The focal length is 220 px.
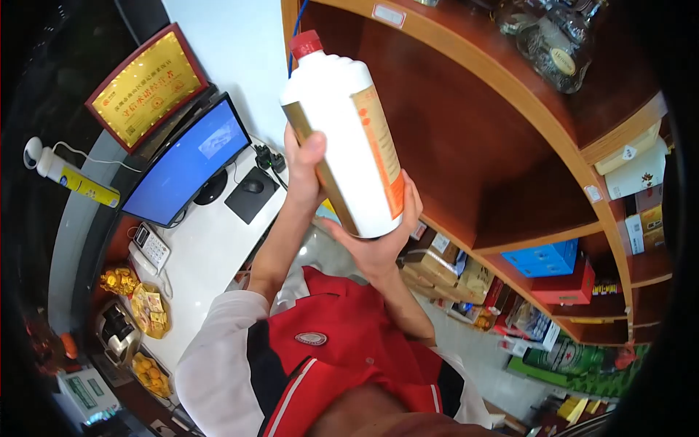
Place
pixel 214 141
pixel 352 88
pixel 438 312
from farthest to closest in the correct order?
pixel 438 312
pixel 214 141
pixel 352 88

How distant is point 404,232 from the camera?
0.260m

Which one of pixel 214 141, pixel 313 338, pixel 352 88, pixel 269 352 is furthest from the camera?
pixel 214 141

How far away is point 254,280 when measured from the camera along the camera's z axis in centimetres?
37.8

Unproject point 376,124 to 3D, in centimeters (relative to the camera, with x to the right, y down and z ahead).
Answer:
(3.6, -7.5, 19.6)

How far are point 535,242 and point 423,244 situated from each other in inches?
21.42

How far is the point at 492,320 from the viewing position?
124.0 cm

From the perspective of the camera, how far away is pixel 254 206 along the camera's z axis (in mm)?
817

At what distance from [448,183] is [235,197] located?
77.0 centimetres

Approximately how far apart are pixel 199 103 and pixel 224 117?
0.187 meters

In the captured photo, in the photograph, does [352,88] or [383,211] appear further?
[383,211]

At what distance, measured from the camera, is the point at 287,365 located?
0.198 metres

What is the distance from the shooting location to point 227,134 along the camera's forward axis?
66.5 cm

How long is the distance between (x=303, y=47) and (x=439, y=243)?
952 mm

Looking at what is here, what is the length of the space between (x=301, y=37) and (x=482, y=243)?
0.706m

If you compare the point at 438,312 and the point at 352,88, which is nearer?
the point at 352,88

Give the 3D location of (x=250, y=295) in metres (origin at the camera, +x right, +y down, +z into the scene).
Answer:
(-0.133, 0.136, 0.301)

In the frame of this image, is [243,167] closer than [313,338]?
No

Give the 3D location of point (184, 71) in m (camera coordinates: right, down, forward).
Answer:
(-0.512, -0.446, 0.511)

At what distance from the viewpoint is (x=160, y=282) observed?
2.206 feet

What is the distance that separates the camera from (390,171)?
22.2cm

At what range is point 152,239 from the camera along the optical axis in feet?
2.265

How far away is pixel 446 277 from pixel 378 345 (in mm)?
763
